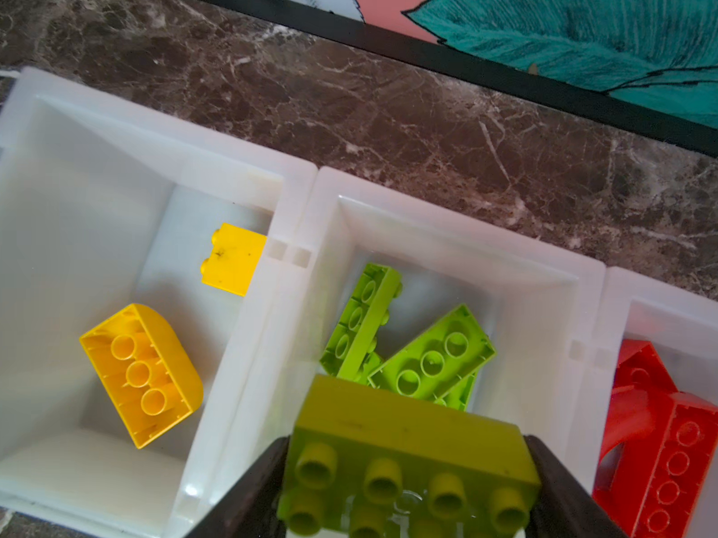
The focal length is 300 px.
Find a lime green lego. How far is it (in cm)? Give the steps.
Pixel: (409, 435)
Edges: (288, 449), (530, 510)
Apparent size = √((530 - 288)² + (510 - 449)²) = 250 px
True size ≈ 5.7 cm
Depth = focal length · true size / apparent size = 300 · 5.7 / 250 = 6.8 cm
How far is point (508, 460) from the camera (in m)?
0.073
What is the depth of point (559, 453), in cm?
11.3
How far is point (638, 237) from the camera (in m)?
0.207
